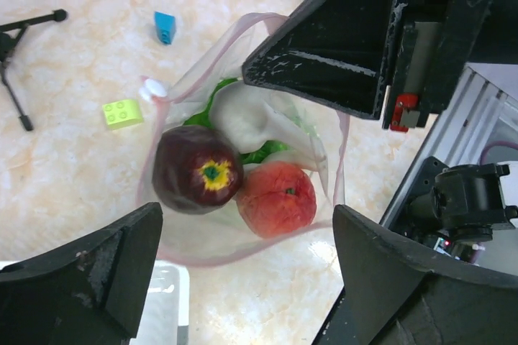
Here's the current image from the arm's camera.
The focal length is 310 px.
(1) How much jaw opening does the red apple at <276, 194> require?
Solution: 6.2 cm.
